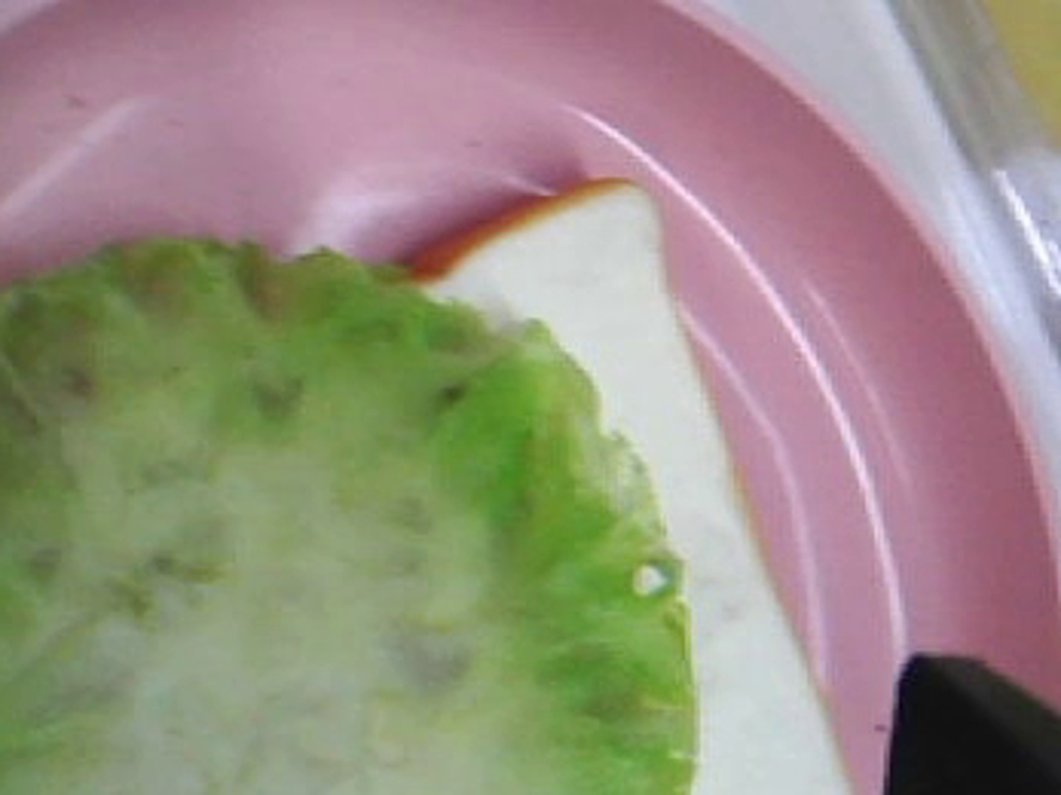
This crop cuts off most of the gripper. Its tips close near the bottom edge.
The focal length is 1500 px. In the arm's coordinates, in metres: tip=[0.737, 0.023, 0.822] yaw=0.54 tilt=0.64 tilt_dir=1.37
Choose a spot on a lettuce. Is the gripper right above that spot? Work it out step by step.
Lettuce: pixel (264, 747)
Where the gripper would land: (166, 684)
Offset right in the picture ≈ 0.012 m
Offset up in the picture ≈ -0.009 m
Picture right, in the arm's axes = (cos(yaw), sin(yaw)) = (cos(0.54), sin(0.54)) = (0.858, 0.514)
Picture up, in the arm's axes = (-sin(yaw), cos(yaw)) = (-0.514, 0.858)
Move = offset right × picture right + offset up × picture up = 0.012 × (0.858, 0.514) + (-0.009) × (-0.514, 0.858) = (0.015, -0.002) m
Goal = tip + move = (0.737, 0.023) + (0.015, -0.002) = (0.752, 0.021) m
Distance to move = √(0.015² + (-0.002)²) = 0.015 m
Lined up (within 0.02 m)? 0.015 < 0.02, so yes
